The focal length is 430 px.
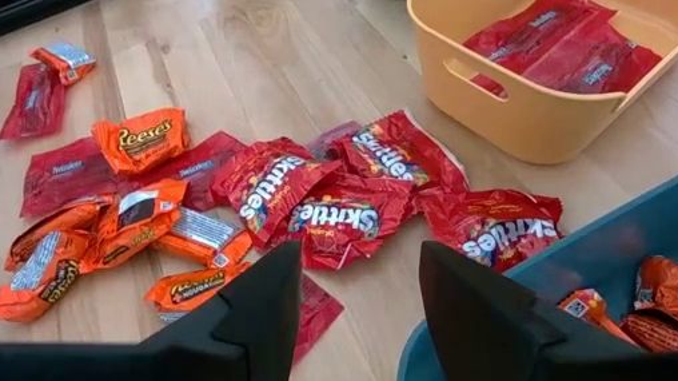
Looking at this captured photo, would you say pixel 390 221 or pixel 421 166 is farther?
pixel 421 166

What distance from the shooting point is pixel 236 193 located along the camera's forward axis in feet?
0.947

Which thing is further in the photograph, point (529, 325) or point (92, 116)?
point (92, 116)

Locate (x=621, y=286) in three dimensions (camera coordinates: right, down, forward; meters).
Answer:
(0.149, 0.051, 0.235)

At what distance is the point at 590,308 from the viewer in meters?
0.220

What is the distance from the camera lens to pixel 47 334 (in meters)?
0.268

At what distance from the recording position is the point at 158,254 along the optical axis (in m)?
0.289

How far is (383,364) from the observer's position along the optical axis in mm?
235

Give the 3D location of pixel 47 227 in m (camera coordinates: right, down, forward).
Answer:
(-0.198, 0.025, 0.285)

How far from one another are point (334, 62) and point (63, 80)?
26.4 centimetres

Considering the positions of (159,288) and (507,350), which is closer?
(507,350)

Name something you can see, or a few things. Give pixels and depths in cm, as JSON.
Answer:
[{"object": "orange bin", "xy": [534, 123], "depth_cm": 24.8}, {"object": "wooden table", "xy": [200, 56], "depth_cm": 40.5}, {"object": "loose candy", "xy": [292, 203], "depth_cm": 27.3}]

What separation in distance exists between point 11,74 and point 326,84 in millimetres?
343

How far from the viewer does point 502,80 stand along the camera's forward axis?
0.776ft

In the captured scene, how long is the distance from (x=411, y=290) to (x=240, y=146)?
166 mm

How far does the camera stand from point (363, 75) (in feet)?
1.178

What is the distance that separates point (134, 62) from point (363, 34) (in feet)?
0.741

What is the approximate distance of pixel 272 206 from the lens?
0.901ft
